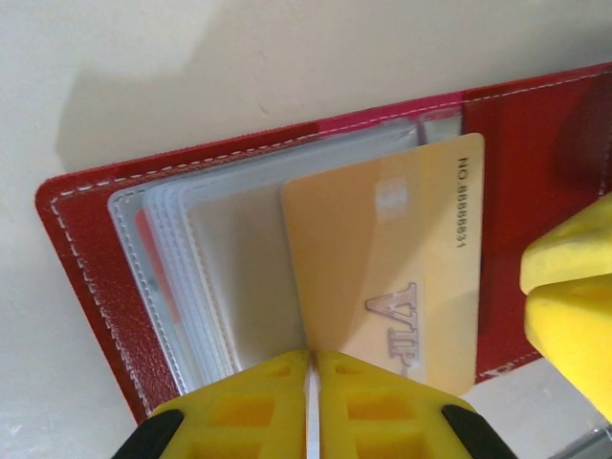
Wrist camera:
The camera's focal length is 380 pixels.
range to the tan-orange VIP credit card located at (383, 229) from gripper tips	39 mm.
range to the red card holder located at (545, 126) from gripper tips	96 mm.
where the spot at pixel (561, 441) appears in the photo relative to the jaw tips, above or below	Below.
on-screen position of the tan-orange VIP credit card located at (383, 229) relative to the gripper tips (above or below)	Above.
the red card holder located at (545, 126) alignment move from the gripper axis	69 mm right / 52 mm up.
